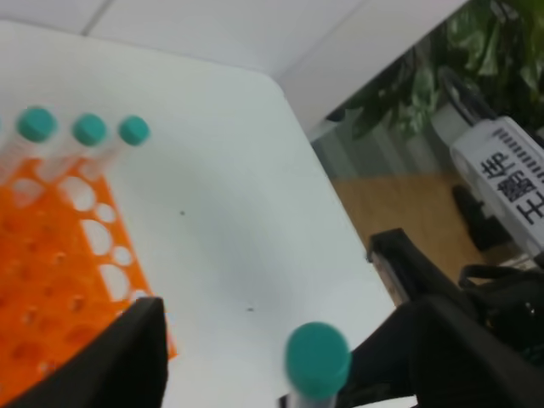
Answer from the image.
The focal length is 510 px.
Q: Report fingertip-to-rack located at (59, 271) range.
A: around 29 centimetres
